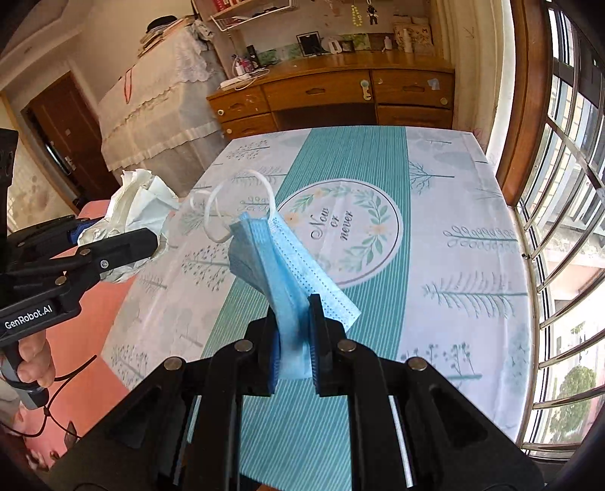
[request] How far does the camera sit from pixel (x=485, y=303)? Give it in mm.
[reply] Approx. 197 mm.
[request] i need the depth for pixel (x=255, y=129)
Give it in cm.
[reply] Approx. 113.0 cm.
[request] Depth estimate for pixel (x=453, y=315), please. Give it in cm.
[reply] Approx. 20.6 cm.
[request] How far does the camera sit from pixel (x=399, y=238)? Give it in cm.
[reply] Approx. 28.8 cm.
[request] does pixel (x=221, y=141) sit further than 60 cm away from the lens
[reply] Yes.
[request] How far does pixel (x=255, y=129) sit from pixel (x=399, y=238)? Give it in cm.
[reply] Approx. 107.7 cm.
